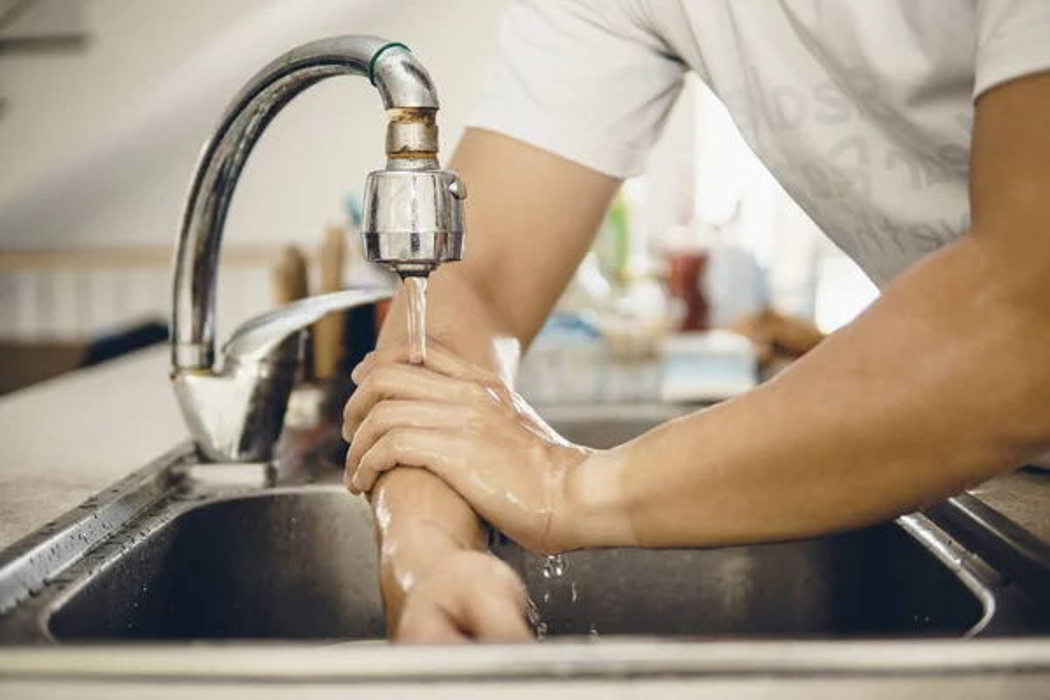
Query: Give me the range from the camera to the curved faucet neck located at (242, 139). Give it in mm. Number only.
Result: 988
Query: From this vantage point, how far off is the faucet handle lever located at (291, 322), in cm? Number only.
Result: 101.7
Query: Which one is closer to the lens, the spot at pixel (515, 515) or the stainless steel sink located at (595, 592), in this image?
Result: spot at pixel (515, 515)
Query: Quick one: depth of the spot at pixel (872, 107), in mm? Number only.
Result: 945
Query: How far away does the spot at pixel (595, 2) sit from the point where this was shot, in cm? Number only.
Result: 101.2
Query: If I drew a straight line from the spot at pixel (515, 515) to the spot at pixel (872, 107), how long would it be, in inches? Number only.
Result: 11.3
